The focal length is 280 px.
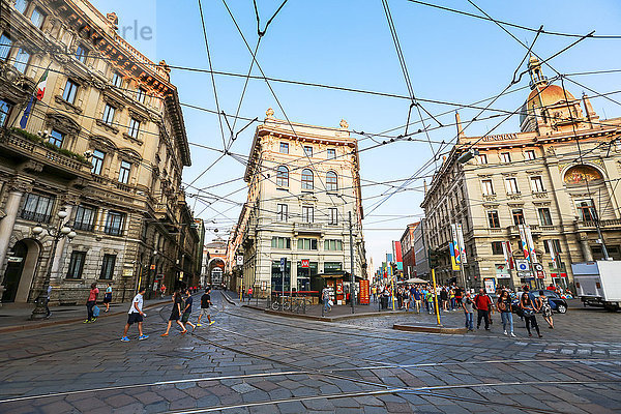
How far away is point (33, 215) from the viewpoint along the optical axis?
15641 millimetres

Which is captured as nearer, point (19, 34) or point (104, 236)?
point (19, 34)

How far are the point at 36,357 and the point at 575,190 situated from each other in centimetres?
4452

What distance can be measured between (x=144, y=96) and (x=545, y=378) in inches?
1134

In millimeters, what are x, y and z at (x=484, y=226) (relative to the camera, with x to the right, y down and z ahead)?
(20090, 2206, 32062)

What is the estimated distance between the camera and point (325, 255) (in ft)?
96.5

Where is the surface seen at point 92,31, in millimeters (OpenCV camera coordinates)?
(-15044, -12114, 19219)

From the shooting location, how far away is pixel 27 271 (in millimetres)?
15539

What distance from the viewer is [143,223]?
74.3 feet

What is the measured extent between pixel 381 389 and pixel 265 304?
19.1 meters

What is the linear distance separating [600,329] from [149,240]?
28.7 metres

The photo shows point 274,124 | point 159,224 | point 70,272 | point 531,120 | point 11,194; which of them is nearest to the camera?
point 11,194

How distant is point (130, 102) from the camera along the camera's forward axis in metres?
21.8

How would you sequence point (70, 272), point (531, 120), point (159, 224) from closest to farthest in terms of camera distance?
point (70, 272)
point (159, 224)
point (531, 120)

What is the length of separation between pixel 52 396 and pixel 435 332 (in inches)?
408

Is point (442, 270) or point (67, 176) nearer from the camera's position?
point (67, 176)

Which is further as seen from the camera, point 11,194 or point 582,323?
point 11,194

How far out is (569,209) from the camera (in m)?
30.8

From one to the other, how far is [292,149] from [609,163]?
35204 mm

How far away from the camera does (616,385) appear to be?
439 centimetres

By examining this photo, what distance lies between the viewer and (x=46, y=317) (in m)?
11.3

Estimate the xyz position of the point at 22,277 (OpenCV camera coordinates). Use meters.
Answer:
(-16.02, 3.94, 15.47)

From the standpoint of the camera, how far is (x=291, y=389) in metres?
4.19
